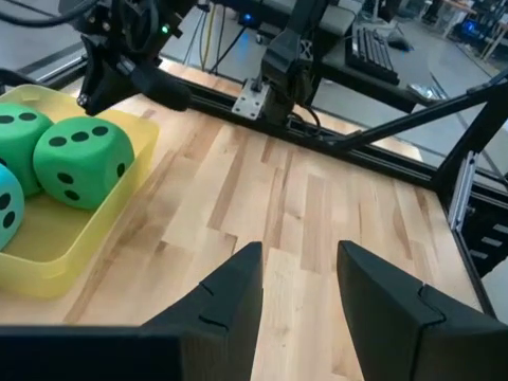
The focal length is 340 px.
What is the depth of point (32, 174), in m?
0.363
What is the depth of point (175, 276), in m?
0.373
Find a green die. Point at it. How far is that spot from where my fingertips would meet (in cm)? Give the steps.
Where the fingertips would meet: at (303, 253), depth ≈ 11.0 cm
Green die: at (84, 155), depth ≈ 34.9 cm
Forward = object depth - fingertip depth = 34.9 - 11.0 = 23.9 cm
Right of the fingertips ≈ -20.2 cm
Down from the fingertips ≈ -5.9 cm
Total distance = √(forward² + right² + down²) = √(23.9² + (-20.2)² + (-5.9)²) = 31.8 cm
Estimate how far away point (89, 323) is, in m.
0.312
